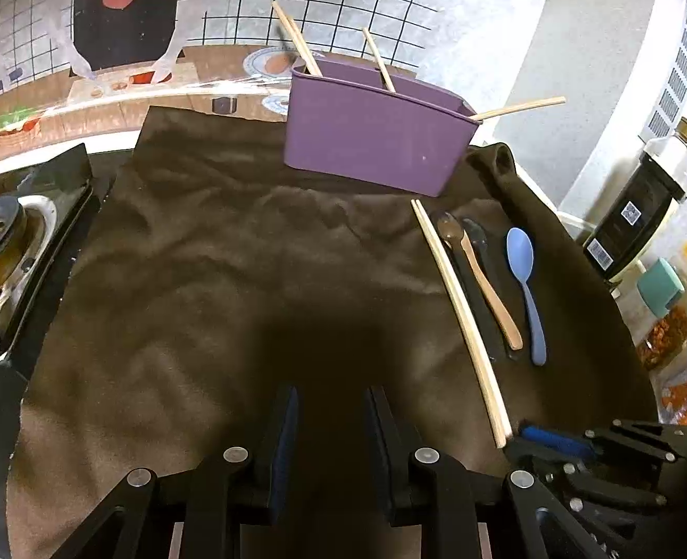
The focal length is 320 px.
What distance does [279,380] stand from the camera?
0.166m

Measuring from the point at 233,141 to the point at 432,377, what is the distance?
12.30 inches

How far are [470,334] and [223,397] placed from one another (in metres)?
0.169

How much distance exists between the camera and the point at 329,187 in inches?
11.61

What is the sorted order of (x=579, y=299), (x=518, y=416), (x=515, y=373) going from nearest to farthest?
(x=518, y=416), (x=515, y=373), (x=579, y=299)

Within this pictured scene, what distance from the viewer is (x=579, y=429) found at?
18.1 cm

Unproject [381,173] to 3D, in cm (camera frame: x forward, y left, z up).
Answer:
(32.1, -4.0, 11.1)

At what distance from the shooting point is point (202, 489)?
5.7 cm

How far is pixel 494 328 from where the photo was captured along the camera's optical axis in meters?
0.226

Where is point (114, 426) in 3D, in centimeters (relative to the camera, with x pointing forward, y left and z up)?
(12.0, 11.7, -7.2)

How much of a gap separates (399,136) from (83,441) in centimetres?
33.8

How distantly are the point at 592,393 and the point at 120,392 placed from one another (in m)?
0.352

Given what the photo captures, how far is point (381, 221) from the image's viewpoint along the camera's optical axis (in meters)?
0.282

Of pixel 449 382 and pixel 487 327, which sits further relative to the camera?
pixel 487 327

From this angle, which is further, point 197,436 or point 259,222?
point 259,222

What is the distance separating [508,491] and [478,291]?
0.205 meters

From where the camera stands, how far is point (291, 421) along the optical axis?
0.096m

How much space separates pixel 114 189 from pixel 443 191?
0.341 meters

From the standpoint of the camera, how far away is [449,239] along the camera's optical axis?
286 millimetres

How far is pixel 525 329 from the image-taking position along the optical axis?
23.7 cm

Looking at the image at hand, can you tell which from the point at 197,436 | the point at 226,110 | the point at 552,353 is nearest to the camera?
the point at 197,436

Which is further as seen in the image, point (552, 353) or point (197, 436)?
point (552, 353)

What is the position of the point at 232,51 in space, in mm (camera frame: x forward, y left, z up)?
(312, 133, 291)
